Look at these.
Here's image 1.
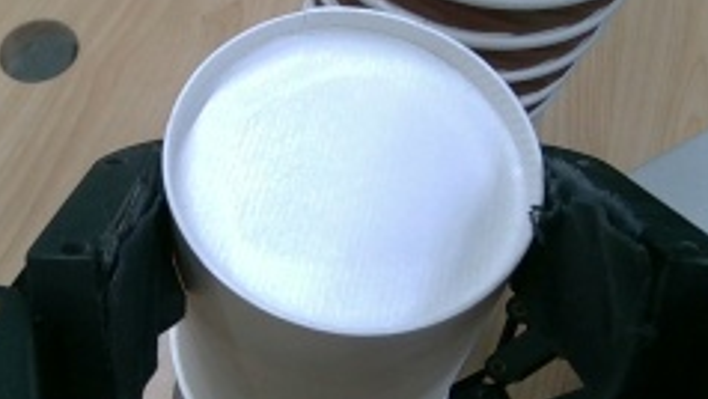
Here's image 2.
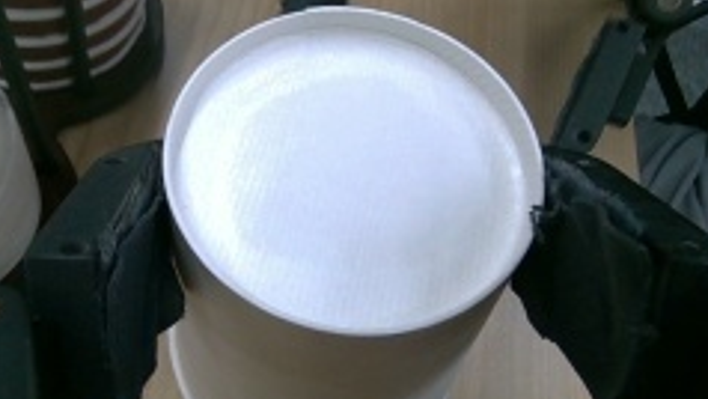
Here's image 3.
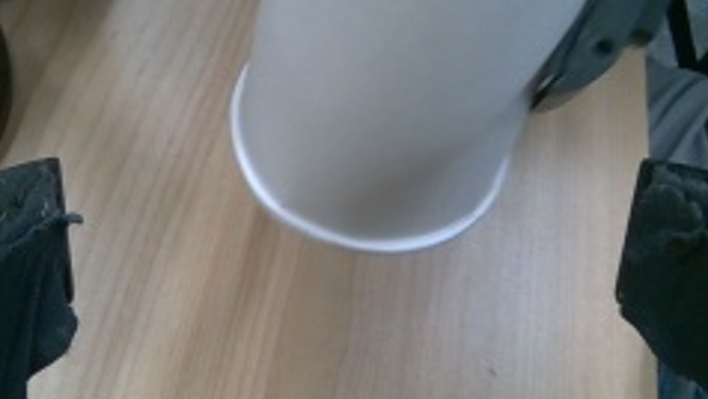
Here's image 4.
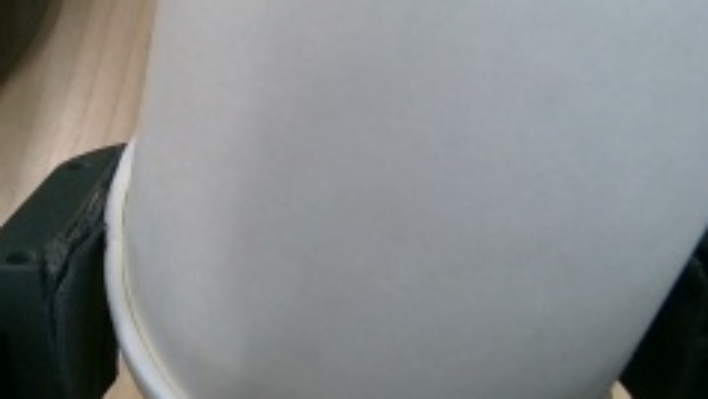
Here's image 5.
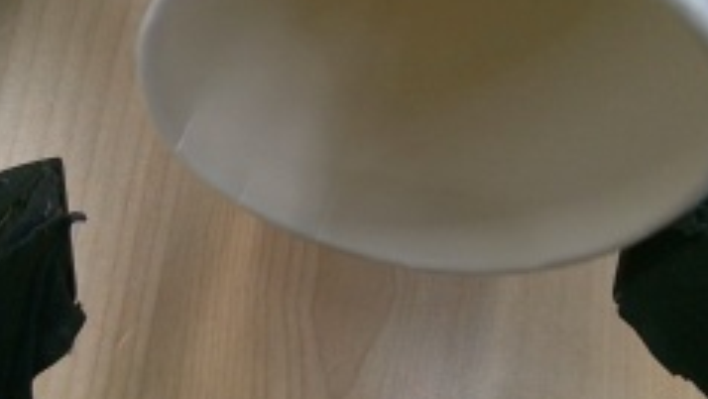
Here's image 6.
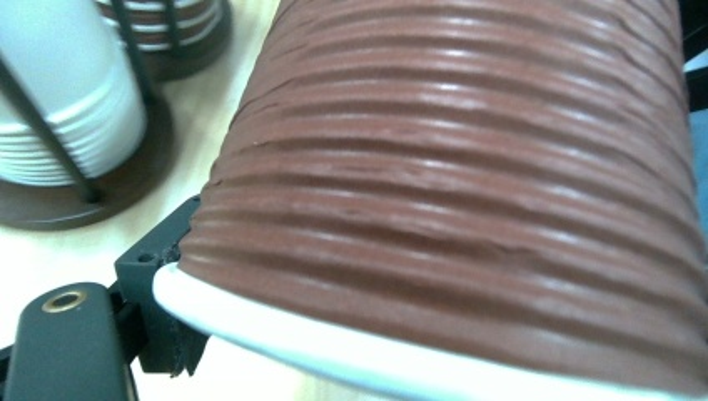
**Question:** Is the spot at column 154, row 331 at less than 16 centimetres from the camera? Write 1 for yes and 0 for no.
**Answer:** 1

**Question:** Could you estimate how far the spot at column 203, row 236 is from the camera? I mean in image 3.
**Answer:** 21 centimetres

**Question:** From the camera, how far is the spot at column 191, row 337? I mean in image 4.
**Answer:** 7 centimetres

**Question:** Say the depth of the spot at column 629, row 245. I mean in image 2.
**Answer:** 8 centimetres

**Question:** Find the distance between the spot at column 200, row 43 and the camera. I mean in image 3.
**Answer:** 24 centimetres

